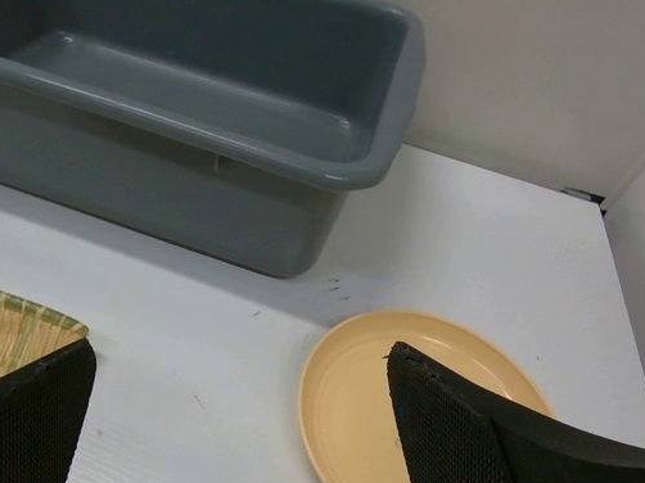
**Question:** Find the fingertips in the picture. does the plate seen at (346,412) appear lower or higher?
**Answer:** Lower

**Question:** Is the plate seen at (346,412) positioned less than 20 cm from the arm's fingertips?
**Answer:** No

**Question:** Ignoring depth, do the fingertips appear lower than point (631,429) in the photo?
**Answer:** No

